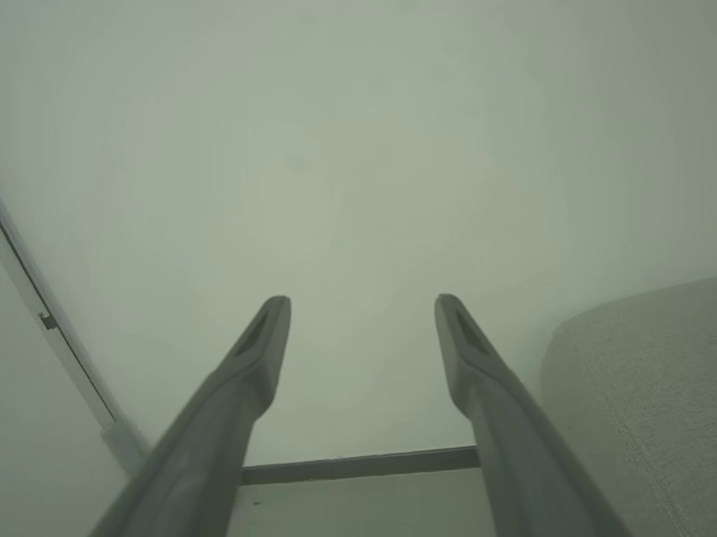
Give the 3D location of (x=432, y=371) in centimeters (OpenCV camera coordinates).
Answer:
(12.6, 17.3, 59.2)

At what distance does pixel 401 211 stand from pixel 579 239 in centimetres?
24.4

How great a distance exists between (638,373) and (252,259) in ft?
1.734

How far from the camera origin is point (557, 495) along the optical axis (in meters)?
0.052

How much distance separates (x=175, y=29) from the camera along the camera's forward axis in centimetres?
51.1

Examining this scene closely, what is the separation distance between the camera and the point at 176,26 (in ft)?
1.670

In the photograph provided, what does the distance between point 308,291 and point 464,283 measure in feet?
0.817

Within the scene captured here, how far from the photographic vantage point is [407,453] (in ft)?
2.168

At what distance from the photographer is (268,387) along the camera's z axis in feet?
0.285

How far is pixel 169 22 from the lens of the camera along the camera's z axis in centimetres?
50.9

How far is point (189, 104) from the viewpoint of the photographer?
0.541m

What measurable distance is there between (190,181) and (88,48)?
0.749 ft

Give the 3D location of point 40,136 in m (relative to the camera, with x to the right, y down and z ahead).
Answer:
(-0.516, -0.215, 0.613)

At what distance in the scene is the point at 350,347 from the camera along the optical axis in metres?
0.613

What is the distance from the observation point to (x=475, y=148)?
18.57 inches

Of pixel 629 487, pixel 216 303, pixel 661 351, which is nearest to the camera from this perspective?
pixel 629 487

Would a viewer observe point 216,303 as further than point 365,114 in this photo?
Yes

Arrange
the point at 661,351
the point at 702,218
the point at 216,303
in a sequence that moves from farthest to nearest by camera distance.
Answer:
1. the point at 216,303
2. the point at 702,218
3. the point at 661,351

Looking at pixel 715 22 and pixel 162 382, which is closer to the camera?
pixel 715 22

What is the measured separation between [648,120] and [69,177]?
850 mm

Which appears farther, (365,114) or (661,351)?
(365,114)

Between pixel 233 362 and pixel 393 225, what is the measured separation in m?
0.461

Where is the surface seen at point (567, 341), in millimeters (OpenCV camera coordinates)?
(252, 87, 415)
